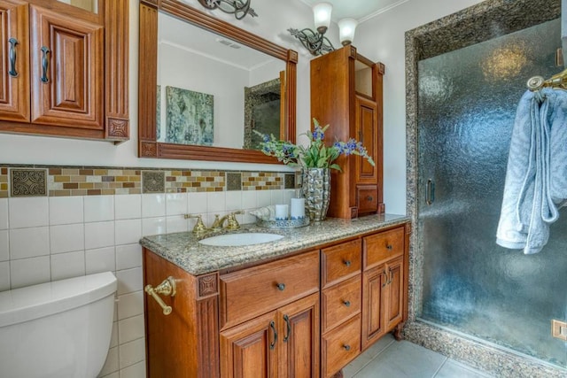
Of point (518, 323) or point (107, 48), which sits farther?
point (518, 323)

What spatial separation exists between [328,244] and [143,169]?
0.95 meters

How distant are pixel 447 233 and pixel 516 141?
36.5 inches

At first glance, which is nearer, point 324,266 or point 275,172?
point 324,266

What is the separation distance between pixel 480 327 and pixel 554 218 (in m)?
1.10

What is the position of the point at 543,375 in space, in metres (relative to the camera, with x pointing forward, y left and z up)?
(1.54, -1.43, -1.03)

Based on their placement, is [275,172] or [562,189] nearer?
[562,189]

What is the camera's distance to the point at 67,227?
113 cm

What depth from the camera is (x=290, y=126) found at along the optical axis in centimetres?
198

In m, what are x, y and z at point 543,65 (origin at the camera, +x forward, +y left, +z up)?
(1.60, -1.48, 0.71)

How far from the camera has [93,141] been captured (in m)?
1.20

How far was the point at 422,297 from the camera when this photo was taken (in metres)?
2.07

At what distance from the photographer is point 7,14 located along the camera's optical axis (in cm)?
85

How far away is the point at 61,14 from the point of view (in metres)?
0.93

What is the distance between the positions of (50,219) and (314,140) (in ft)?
4.59

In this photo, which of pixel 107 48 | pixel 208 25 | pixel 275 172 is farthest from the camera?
pixel 275 172

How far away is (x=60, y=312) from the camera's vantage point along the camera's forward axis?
3.05 ft

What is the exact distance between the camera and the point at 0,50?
2.78ft

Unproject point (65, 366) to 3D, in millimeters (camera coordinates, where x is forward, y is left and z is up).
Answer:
(953, 742, -605)

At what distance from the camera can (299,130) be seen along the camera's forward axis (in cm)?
207

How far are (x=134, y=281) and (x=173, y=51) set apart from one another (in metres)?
1.14

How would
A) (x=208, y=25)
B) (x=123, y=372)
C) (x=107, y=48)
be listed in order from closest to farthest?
(x=107, y=48) → (x=123, y=372) → (x=208, y=25)

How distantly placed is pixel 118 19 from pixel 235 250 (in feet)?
3.15
